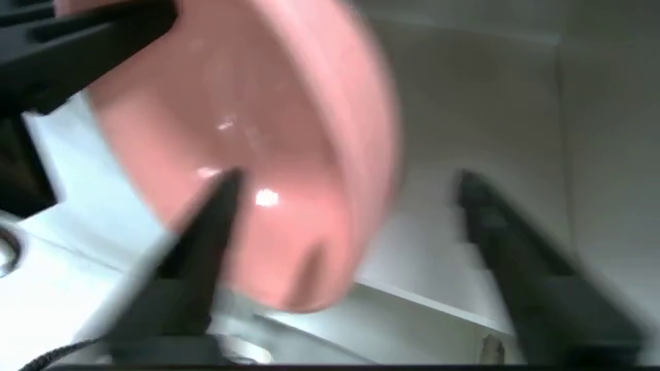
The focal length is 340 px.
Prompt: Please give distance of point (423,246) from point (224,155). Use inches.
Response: About 7.8 inches

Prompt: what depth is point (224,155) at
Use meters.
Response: About 0.169 meters

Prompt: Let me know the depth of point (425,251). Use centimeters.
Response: About 29.4 centimeters

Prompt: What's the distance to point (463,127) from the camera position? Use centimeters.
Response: About 36.5 centimeters

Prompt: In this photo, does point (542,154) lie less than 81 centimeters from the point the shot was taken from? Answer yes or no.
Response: Yes

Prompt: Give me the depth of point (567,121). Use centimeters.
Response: About 35.9 centimeters

